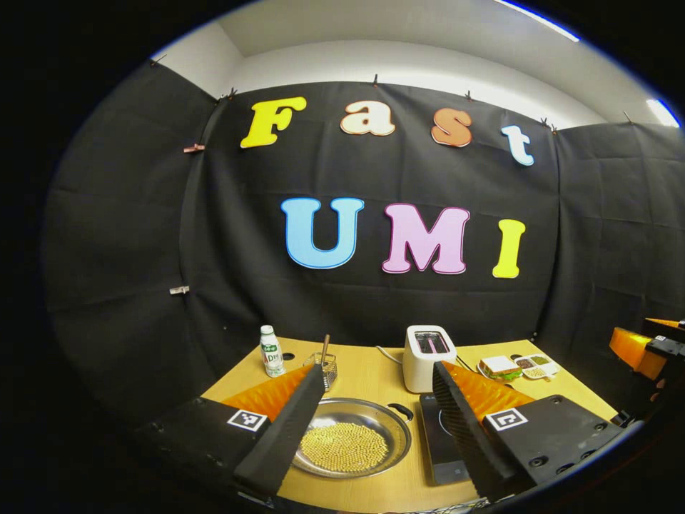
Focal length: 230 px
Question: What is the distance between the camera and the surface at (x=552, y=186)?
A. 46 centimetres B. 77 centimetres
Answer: B

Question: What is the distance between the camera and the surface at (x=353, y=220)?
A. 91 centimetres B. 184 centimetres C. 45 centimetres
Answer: A

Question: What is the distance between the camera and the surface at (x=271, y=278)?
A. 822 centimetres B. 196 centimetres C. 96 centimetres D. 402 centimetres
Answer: C

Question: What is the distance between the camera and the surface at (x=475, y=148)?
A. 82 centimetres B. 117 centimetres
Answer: A

